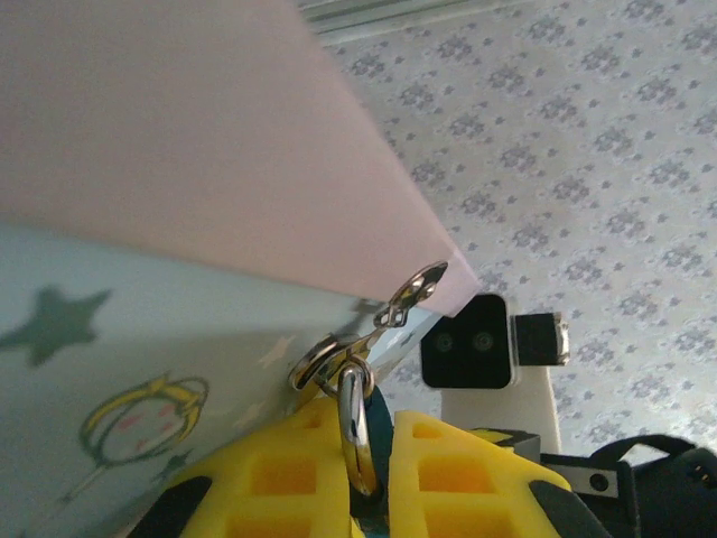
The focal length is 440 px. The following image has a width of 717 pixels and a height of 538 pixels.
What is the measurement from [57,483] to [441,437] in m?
0.056

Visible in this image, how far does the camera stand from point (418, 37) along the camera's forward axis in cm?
65.0

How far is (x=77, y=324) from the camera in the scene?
39 mm

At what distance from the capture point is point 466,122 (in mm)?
641

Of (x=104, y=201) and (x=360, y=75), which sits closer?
(x=104, y=201)

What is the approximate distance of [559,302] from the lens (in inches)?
24.50

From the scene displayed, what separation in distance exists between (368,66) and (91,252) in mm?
696

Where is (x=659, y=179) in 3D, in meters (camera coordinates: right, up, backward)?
(0.409, 0.124, -0.602)

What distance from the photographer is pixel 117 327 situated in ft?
0.140

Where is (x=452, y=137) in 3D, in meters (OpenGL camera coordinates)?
(0.129, 0.194, -0.644)

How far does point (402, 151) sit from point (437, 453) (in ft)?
2.037

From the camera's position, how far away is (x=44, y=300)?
36 mm

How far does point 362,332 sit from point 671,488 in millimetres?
196

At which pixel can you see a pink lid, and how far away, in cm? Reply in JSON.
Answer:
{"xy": [167, 123], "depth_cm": 3.4}

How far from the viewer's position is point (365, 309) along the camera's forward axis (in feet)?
0.266

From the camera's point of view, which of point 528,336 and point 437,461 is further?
point 528,336

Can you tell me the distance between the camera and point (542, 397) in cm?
19.0

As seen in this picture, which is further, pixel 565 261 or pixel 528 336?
pixel 565 261
